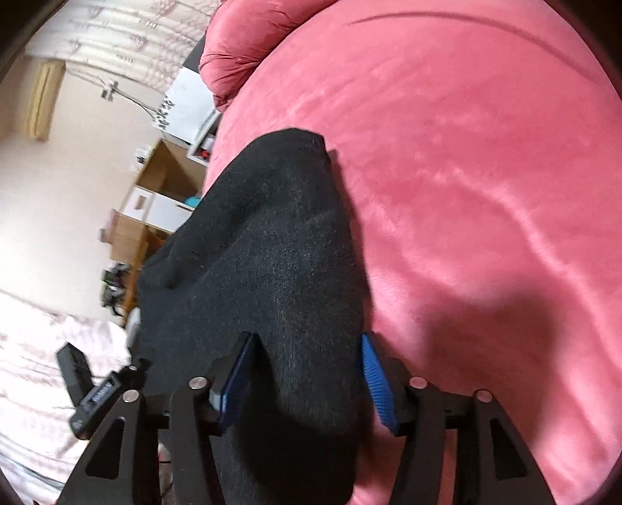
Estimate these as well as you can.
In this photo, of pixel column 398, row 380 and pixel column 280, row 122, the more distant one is pixel column 280, row 122.
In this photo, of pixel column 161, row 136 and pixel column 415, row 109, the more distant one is pixel column 161, row 136.
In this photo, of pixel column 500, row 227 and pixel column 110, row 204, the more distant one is pixel column 110, row 204.
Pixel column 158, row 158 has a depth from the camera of 164.3 cm.
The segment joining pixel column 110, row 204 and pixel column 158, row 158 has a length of 58.9 cm.
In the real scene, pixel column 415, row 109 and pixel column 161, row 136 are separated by 222.6 cm, point to point.
